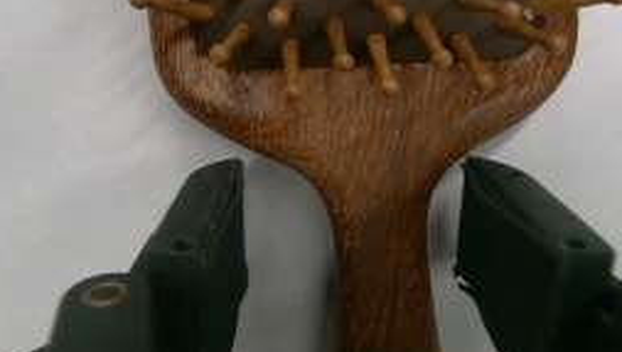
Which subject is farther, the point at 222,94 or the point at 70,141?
the point at 70,141

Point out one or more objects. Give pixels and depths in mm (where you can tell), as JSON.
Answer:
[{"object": "handle", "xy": [387, 291], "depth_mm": 94}, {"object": "wooden hairbrush", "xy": [367, 60]}]

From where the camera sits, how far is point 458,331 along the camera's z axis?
0.110 m

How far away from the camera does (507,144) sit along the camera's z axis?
0.113 m

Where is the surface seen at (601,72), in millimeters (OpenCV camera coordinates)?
(63, -22, 116)

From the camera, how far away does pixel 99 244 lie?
0.107 m

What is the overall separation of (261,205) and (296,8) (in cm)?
4.4

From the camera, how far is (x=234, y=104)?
86mm

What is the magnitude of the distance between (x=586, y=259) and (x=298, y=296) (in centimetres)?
5.8

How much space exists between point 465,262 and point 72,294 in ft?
0.201

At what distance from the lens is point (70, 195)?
0.107 metres

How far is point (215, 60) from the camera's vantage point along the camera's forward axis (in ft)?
0.270

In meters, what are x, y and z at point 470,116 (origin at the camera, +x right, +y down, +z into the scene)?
(0.026, -0.010, 0.088)

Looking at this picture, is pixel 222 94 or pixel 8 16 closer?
pixel 222 94

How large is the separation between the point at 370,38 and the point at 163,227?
4.2 centimetres

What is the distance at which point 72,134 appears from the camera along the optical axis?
108mm

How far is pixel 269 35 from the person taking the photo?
0.270 ft
